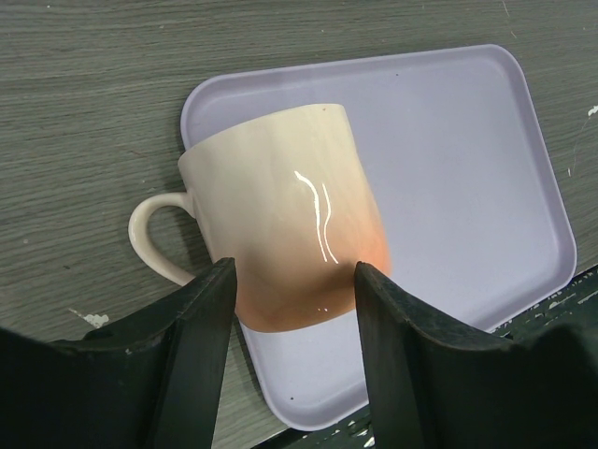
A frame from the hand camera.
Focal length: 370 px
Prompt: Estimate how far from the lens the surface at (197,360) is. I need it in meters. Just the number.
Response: 0.10

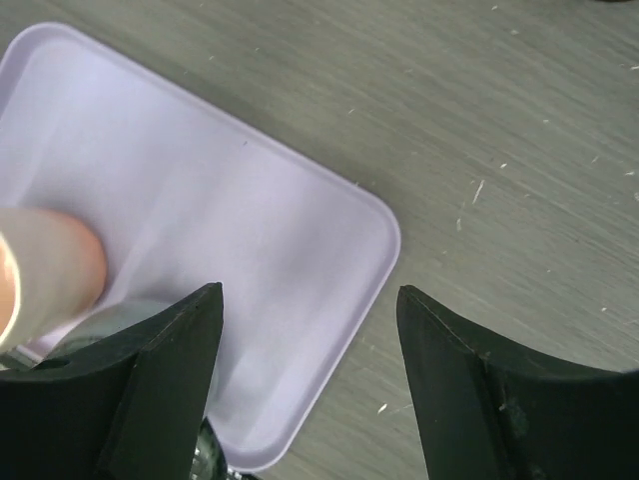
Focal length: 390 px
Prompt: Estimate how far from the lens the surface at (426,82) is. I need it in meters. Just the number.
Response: 0.27

